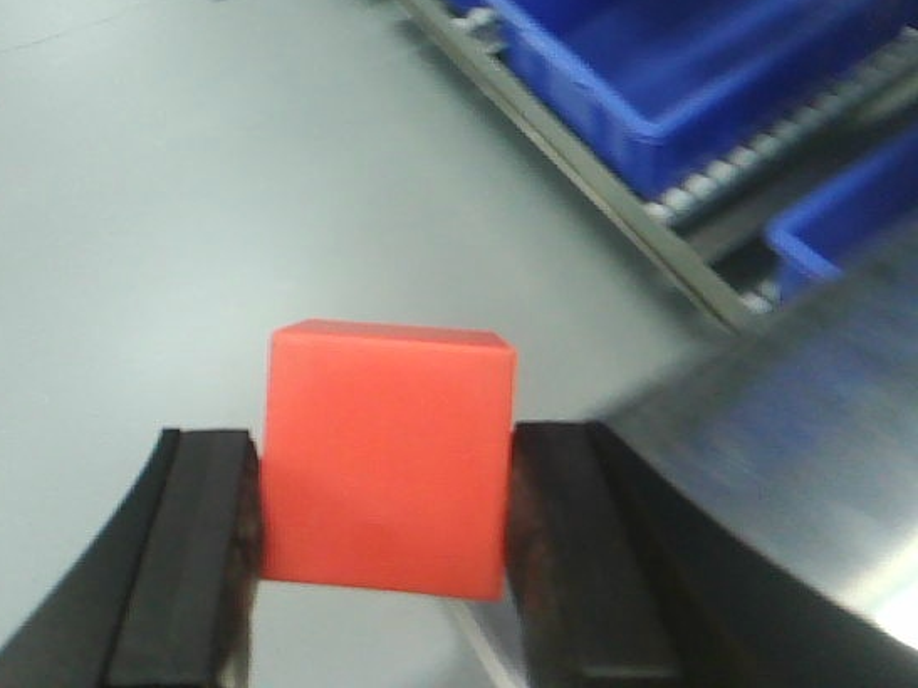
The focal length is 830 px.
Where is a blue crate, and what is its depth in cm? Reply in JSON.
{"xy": [673, 20], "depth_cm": 154.3}
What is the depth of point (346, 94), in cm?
135.8
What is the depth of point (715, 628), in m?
0.07
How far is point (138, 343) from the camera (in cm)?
116.1
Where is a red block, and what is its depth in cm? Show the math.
Location: (386, 453)
Opposite edges: (377, 588), (395, 325)
Apparent size = √((395 − 377)² + (588 − 325)²) = 264 px
Real size ≈ 3.7 cm
Distance from the camera = focal length × real size ÷ apparent size = 830 × 3.7 ÷ 264 = 11.6 cm
